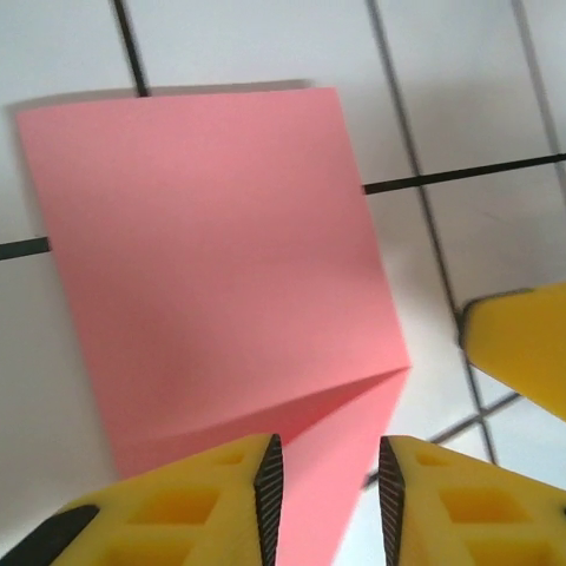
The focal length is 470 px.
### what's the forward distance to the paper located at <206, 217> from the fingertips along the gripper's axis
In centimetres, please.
About 6.9 cm

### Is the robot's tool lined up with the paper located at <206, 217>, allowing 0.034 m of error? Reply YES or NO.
NO

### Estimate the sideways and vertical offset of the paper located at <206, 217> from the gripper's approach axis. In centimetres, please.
Left by 3.8 cm; up by 2.7 cm

